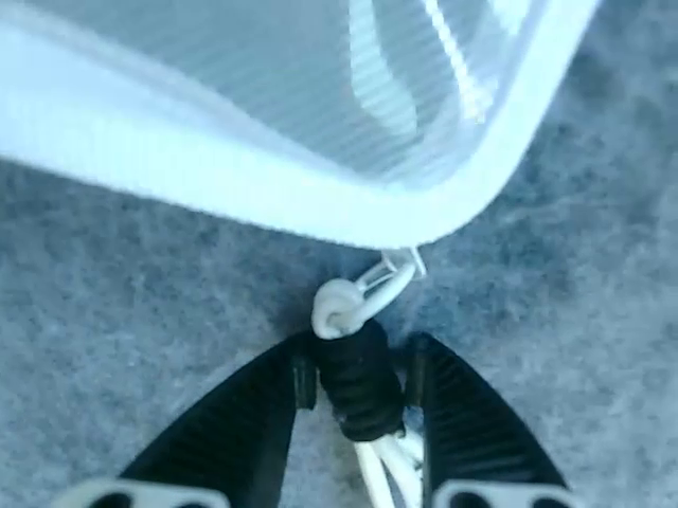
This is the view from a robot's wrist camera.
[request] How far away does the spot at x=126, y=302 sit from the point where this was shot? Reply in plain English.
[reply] The spot at x=126, y=302 appears at a camera distance of 4.4 in.
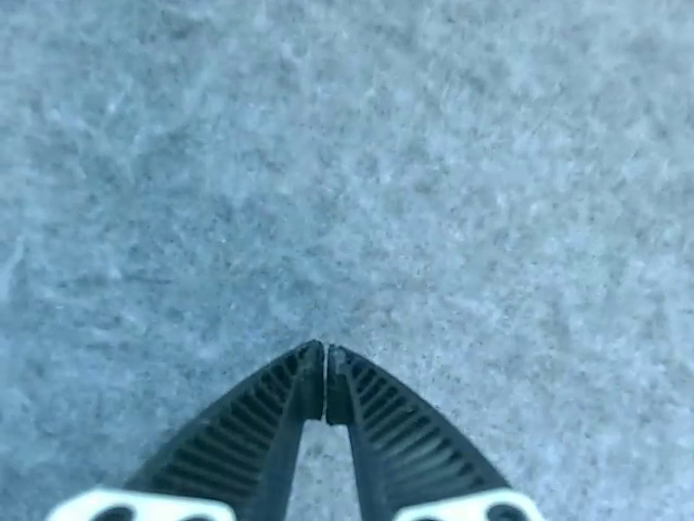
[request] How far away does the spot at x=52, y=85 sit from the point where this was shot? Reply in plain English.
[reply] The spot at x=52, y=85 appears at a camera distance of 5.4 in.
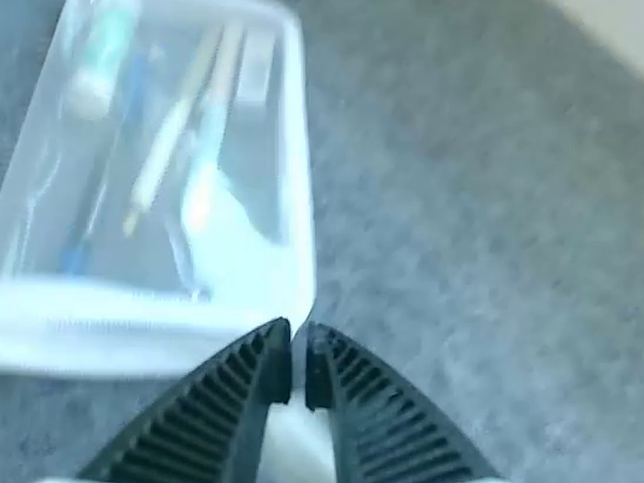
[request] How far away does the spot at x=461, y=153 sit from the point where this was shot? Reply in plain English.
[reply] The spot at x=461, y=153 appears at a camera distance of 12.6 in.
